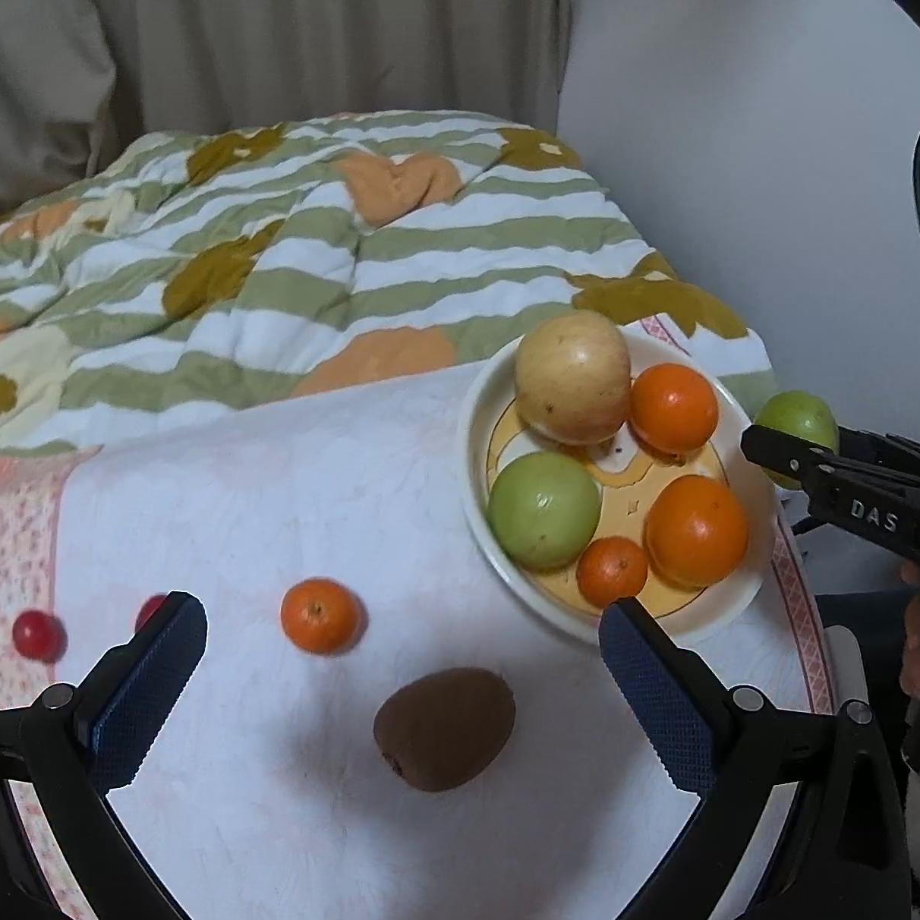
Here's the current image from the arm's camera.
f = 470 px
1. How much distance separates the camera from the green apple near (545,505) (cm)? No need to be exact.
20
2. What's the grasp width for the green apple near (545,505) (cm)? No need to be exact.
5
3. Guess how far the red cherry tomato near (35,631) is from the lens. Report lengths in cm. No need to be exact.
19
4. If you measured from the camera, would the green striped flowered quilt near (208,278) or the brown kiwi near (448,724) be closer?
brown kiwi
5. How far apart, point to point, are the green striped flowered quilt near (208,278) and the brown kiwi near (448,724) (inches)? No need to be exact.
24
